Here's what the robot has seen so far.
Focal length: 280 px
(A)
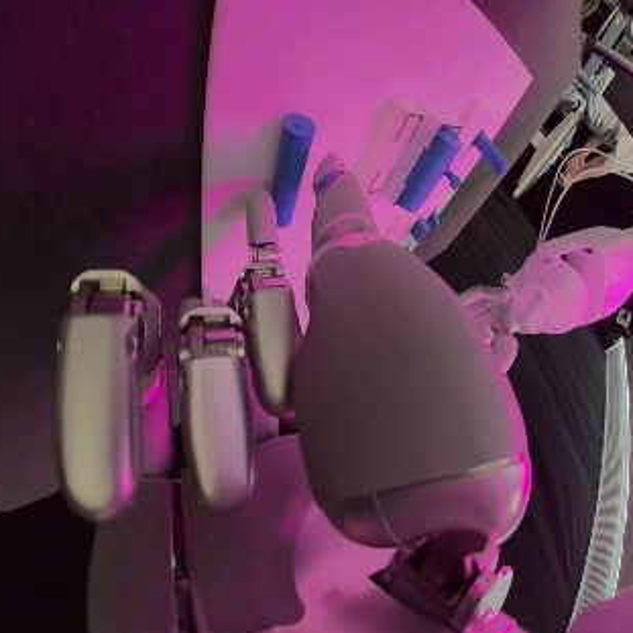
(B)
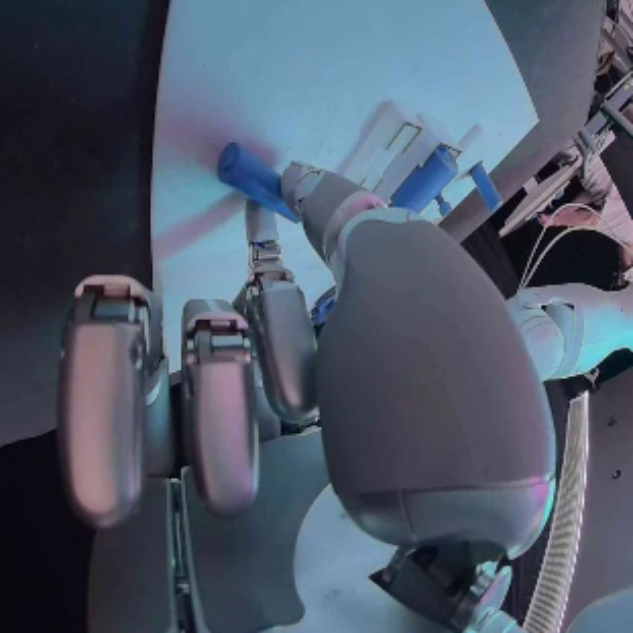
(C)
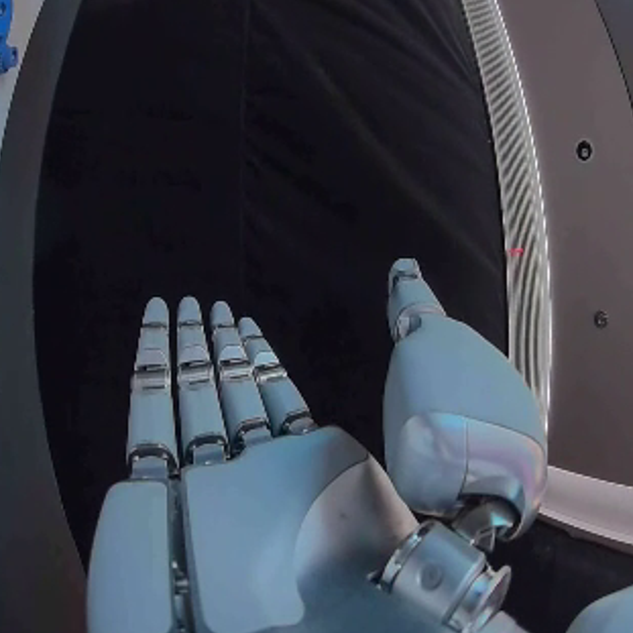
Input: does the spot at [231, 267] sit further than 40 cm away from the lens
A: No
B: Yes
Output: B
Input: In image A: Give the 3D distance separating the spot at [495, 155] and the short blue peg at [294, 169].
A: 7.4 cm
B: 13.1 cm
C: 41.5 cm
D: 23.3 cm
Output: D
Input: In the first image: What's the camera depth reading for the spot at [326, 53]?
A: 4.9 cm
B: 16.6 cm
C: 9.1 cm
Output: C
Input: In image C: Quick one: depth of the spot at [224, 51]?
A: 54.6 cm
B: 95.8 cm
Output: A
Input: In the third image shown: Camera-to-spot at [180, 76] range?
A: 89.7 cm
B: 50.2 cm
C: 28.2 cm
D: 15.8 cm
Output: B
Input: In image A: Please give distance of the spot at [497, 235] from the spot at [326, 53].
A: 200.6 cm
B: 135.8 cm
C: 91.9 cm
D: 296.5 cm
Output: A
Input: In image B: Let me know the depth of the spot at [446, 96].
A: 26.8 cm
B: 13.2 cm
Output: B
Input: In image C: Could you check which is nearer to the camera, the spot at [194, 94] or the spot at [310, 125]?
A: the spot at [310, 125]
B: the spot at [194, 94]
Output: B
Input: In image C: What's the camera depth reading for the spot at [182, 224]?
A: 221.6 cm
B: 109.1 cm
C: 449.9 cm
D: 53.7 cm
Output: D
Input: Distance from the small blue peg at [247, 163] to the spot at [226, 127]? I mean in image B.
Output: 1.4 cm.
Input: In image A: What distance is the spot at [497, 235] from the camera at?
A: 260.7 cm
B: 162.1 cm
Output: B
